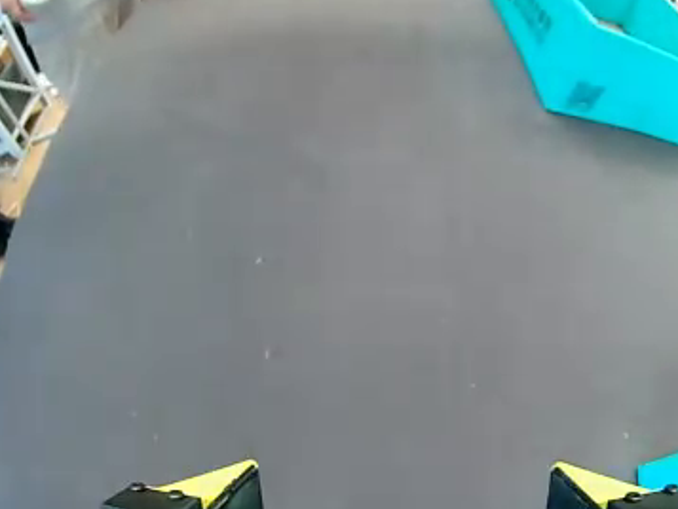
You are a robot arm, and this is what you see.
Compute the depth of the point at [339, 401] in camera coordinates. (Unit: metres) No need to be exact.
~0.28 meters.
What is the depth value of the point at [73, 407] (metres)? No need to be exact.
~0.28 meters.
Checking: how far is the point at [395, 257] from my camera right now (metres)? No need to be exact.
~0.33 meters.
Give me the depth of the point at [658, 67]. (Unit: metres) No need to be exact.
~0.32 meters.
